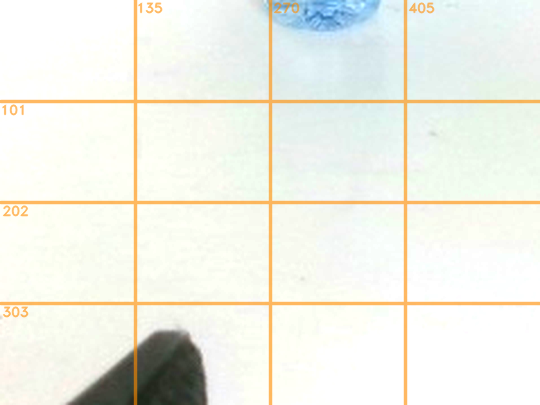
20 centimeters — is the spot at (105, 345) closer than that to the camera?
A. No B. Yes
A
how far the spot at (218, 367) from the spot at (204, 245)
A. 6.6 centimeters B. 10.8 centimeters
A
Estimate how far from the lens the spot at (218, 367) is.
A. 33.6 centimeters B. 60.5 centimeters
A
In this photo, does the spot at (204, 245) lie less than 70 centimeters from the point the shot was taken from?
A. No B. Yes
B
